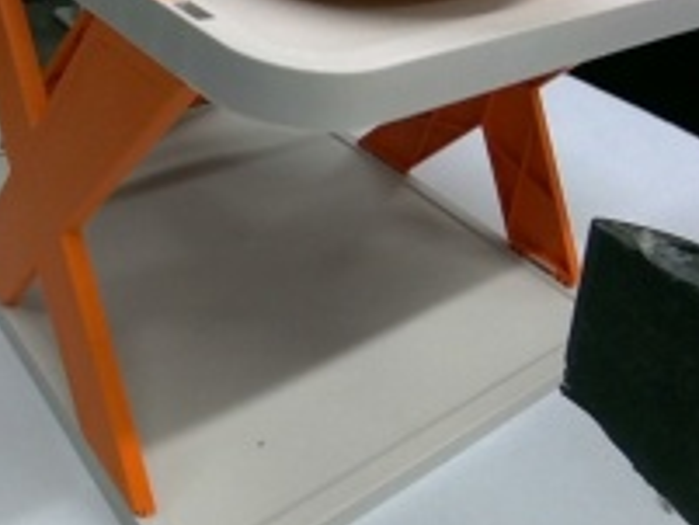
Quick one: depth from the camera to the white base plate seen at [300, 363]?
30.7cm
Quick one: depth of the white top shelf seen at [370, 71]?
13.4cm
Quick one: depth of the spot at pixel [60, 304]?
22.9cm
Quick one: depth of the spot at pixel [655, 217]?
48.2cm
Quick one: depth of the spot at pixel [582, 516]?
29.5cm
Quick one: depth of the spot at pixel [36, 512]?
23.6cm
